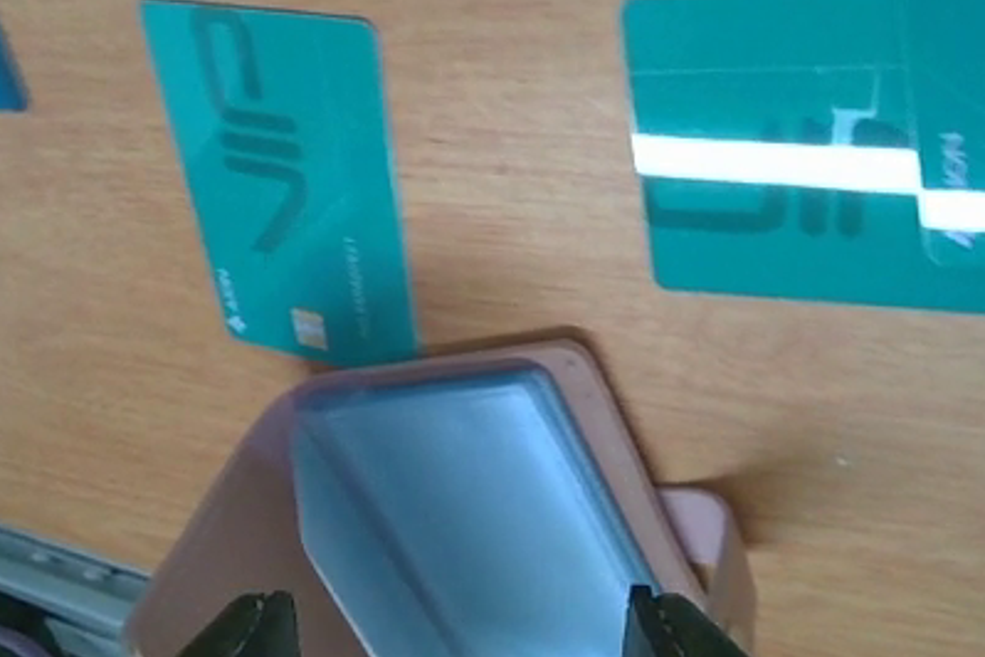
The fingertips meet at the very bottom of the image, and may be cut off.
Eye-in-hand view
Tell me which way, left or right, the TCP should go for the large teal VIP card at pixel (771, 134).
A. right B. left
A

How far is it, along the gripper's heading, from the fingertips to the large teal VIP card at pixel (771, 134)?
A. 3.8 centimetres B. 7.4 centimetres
B

